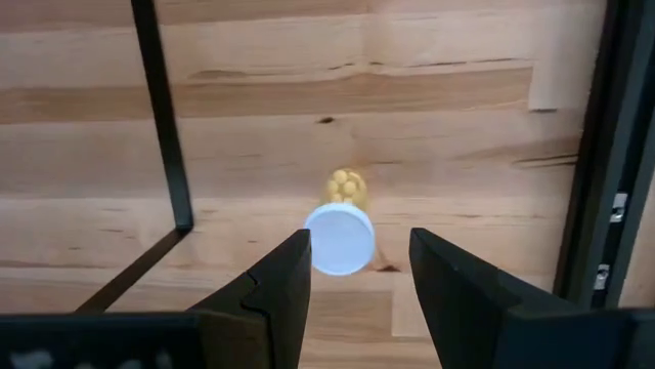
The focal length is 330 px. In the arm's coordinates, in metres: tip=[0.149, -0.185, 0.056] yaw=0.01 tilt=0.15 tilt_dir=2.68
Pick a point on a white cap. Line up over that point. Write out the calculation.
White cap: pixel (340, 224)
Spot straight below the gripper: (366, 230)
Gap right in the image ≈ -0.010 m
Gap up in the image ≈ 0.001 m
Image right, in the arm's axes = (cos(yaw), sin(yaw)) = (cos(0.01), sin(0.01)) = (1.000, 0.010)
Image up, in the arm's axes = (-sin(yaw), cos(yaw)) = (-0.010, 1.000)
Move = gap right * image right + gap up * image up = -0.010 * (1.000, 0.010) + 0.001 * (-0.010, 1.000) = (-0.010, 0.001) m
Goal = tip + move = (0.149, -0.185) + (-0.010, 0.001) = (0.139, -0.184) m
Distance to move = sqrt((-0.010)^2 + 0.001^2) = 0.010 m
Lined up already (within 0.02 m)? 0.010 < 0.02, so yes
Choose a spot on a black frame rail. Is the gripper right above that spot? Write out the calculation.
Black frame rail: pixel (158, 78)
Spot straight below the gripper: (366, 230)
Gap right in the image ≈ -0.110 m
Gap up in the image ≈ 0.052 m
Image right, in the arm's axes = (cos(yaw), sin(yaw)) = (cos(0.01), sin(0.01)) = (1.000, 0.010)
Image up, in the arm's axes = (-sin(yaw), cos(yaw)) = (-0.010, 1.000)
Move = gap right * image right + gap up * image up = -0.110 * (1.000, 0.010) + 0.052 * (-0.010, 1.000) = (-0.111, 0.051) m
Goal = tip + move = (0.149, -0.185) + (-0.111, 0.051) = (0.038, -0.134) m
Distance to move = sqrt((-0.111)^2 + 0.051^2) = 0.122 m
Lined up (within 0.02 m)? 0.122 >= 0.02, so no
